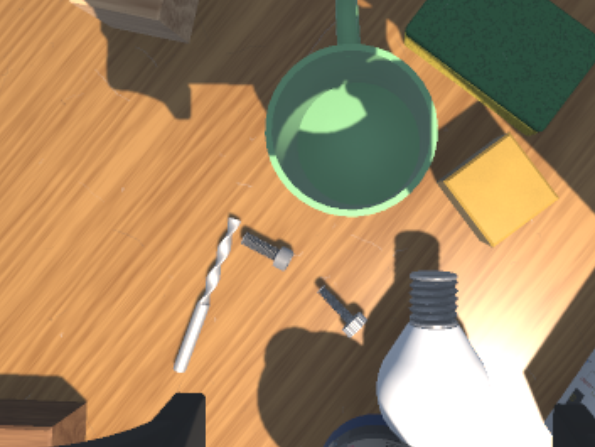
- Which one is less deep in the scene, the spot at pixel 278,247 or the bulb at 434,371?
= bulb at 434,371
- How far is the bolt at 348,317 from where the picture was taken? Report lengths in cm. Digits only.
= 31.5
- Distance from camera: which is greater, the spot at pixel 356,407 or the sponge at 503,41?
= spot at pixel 356,407
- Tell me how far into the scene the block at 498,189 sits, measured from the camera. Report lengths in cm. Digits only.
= 26.7
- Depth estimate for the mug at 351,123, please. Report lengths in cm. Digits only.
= 31.4
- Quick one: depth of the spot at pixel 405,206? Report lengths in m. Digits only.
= 0.316
